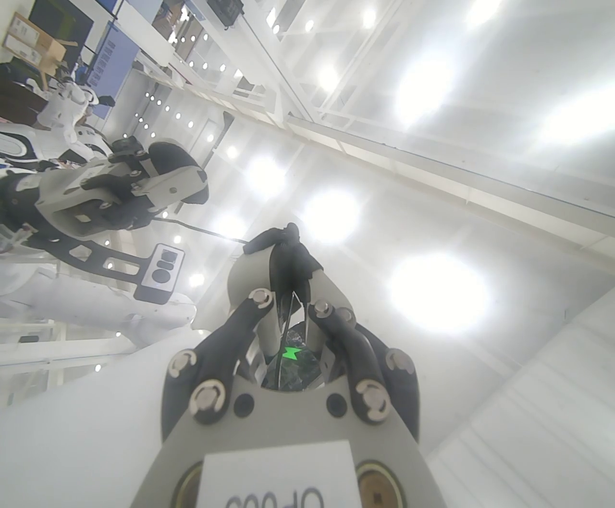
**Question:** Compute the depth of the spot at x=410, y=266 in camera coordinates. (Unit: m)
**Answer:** Looks like 2.343 meters.

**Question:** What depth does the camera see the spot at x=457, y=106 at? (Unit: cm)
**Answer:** The spot at x=457, y=106 sits about 261.6 centimeters away.

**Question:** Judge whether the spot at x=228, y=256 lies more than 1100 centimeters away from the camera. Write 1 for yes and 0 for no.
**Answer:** 0

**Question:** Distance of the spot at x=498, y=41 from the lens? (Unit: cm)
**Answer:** 244.5 centimeters from the camera.

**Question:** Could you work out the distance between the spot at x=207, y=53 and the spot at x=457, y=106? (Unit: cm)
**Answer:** Around 590.9 centimeters.

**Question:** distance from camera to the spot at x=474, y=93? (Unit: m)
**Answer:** 2.520 meters or so.

